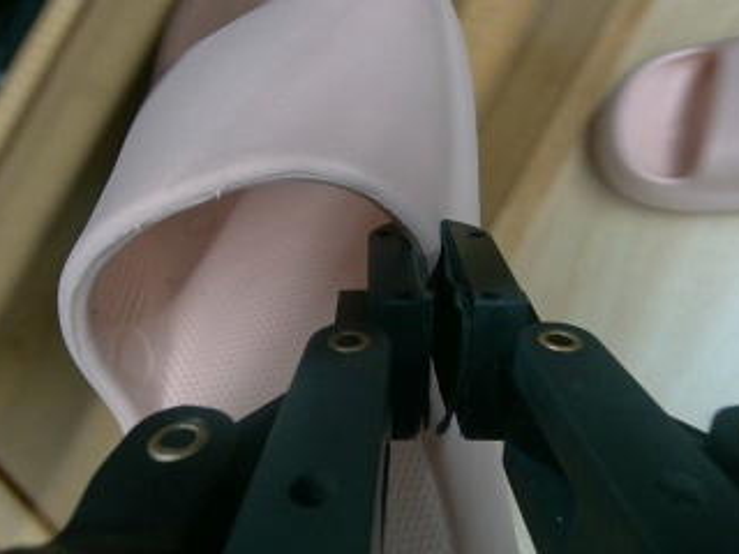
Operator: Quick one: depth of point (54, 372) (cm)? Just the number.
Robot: 22.6
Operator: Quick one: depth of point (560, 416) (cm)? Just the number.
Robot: 6.3
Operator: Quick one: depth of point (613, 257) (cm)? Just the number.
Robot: 31.8
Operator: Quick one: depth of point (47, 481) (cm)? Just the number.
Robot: 20.9
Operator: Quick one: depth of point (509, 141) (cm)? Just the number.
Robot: 35.2
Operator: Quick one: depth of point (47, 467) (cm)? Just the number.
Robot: 21.2
